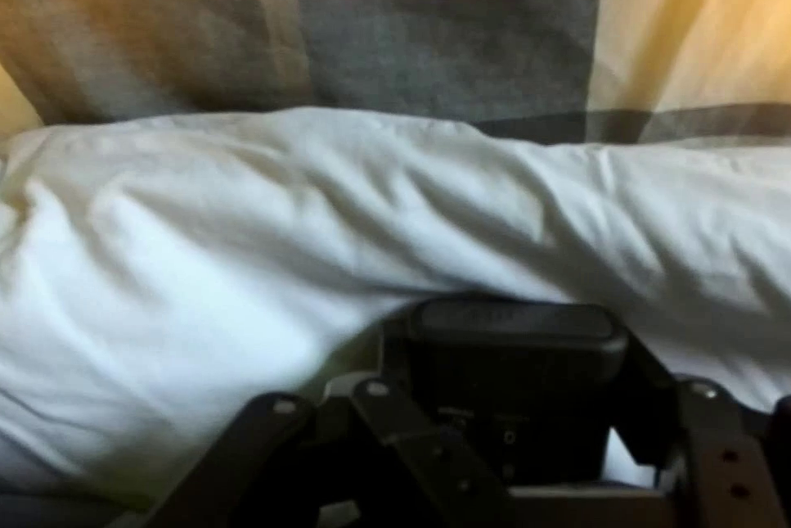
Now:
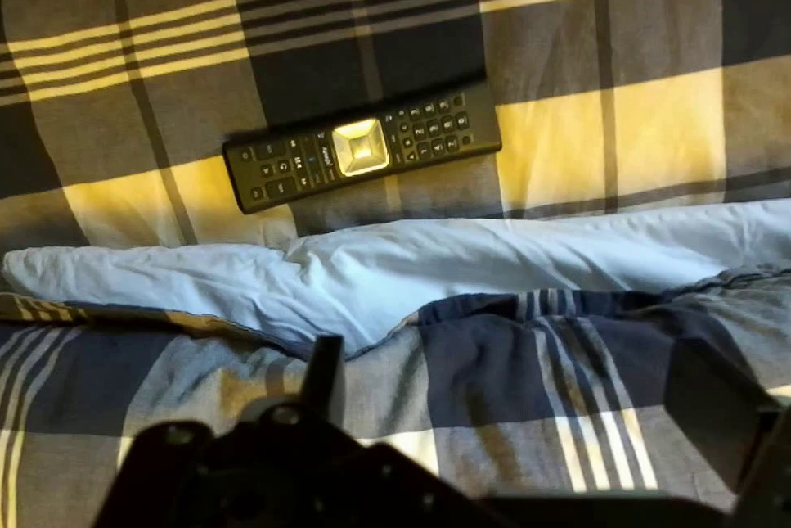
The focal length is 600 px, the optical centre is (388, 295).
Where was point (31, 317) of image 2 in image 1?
out of view
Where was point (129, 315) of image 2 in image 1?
out of view
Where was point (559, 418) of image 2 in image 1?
out of view
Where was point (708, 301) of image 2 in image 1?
out of view
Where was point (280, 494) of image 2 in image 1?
on the gripper
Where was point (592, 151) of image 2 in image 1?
out of view
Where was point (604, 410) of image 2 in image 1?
out of view
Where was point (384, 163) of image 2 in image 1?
out of view
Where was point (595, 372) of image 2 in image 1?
out of view
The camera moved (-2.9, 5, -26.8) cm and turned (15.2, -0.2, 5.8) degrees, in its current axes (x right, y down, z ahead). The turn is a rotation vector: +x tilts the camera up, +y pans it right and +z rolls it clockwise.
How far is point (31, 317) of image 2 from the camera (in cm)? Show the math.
Same point in image 1: out of view, so can't triangulate
Depth: about 34.9 cm
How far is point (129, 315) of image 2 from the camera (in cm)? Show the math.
Same point in image 1: out of view, so can't triangulate
Depth: about 33.3 cm
